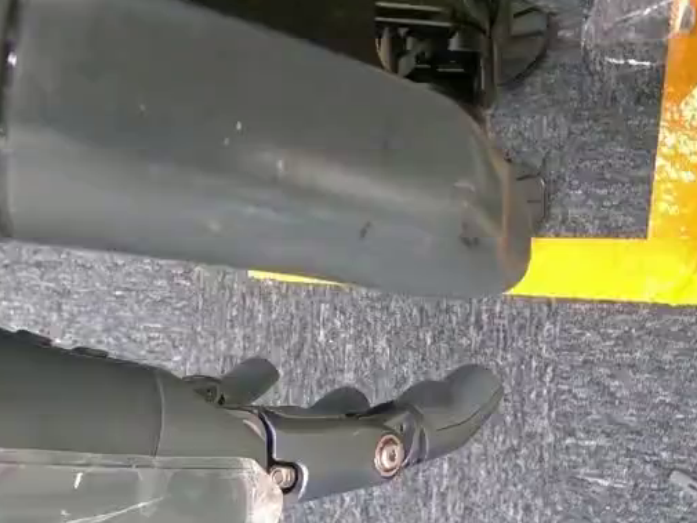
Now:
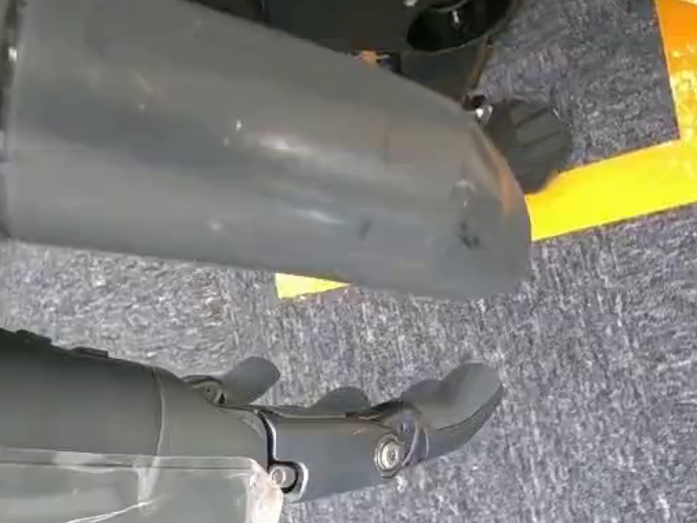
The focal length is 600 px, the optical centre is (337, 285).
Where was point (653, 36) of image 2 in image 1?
[651, 134]
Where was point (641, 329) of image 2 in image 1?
[561, 402]
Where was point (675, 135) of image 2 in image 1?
[643, 235]
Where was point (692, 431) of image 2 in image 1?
[579, 503]
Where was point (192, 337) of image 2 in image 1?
[160, 288]
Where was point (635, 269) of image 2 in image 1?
[572, 347]
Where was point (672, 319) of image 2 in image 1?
[591, 402]
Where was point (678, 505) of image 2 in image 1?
out of view
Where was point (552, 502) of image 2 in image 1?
out of view
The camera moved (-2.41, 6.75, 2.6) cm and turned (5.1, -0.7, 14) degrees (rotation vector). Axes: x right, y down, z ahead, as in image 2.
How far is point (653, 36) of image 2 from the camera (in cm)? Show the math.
Match in image 1: (651, 134)
Lens distortion: small
Without the rotation = (651, 134) rotated by (-5.1, 0.7, -14) degrees = (614, 118)
Shift in y = 118 − 36 = 82 px
Pixels from centre = 118 − 285 = -167 px
Depth = (focal length × move down − pixels from centre × move ahead) ÷ shift = (600 × 6.75 − (-167) × 2.6) ÷ 82 = (4050 − (-434.2)) ÷ 82 = 4484.2 ÷ 82 = 54.7 cm
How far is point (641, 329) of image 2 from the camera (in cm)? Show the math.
Match in image 1: (561, 402)
Lens distortion: small
Without the rotation = (561, 402) rotated by (-5.1, 0.7, -14) degrees = (602, 398)
Shift in y = 398 − 329 = 69 px
Pixels from centre = 398 − 285 = 113 px
Depth = (focal length × move down − pixels from centre × move ahead) ÷ shift = (600 × 6.75 − 113 × 2.6) ÷ 69 = (4050 − 293.8) ÷ 69 = 3756.2 ÷ 69 = 54.4 cm
